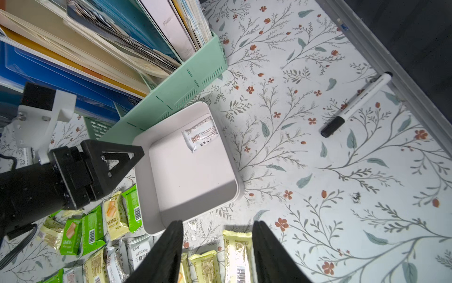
Q: Determine the axial distance between the fingertips and the black-capped marker near column 354, row 108.
[A] 429 mm [B] 202 mm [C] 95 mm [D] 45 mm
A: B
Q: Work out how much the end effector should move sideways and vertically to point at the black-capped marker near column 354, row 108.
[A] 229 mm left / 11 mm up [B] 229 mm right / 11 mm up
A: B
